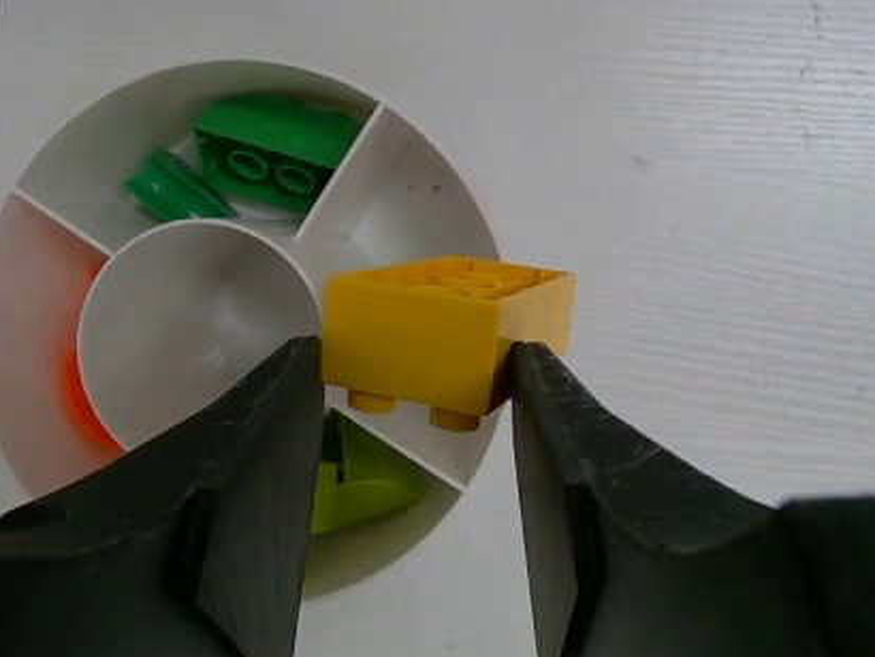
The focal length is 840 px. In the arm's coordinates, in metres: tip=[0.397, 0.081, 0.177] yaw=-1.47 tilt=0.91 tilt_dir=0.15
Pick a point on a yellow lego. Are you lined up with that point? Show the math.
Yellow lego: at (425, 329)
Going straight down, the gripper lands at: (415, 356)
Offset right in the image ≈ 0.003 m
Offset up in the image ≈ 0.006 m
Image right, in the arm's axes = (cos(yaw), sin(yaw)) = (cos(-1.47), sin(-1.47)) = (0.101, -0.995)
Image up, in the arm's axes = (-sin(yaw), cos(yaw)) = (0.995, 0.101)
Move = offset right × image right + offset up × image up = 0.003 × (0.101, -0.995) + 0.006 × (0.995, 0.101) = (0.006, -0.002) m
New position = tip + move = (0.397, 0.081) + (0.006, -0.002) = (0.403, 0.079) m
Length of the move = √(0.006² + (-0.002)²) = 0.006 m
Lined up (within 0.02 m)? 0.006 < 0.02, so yes
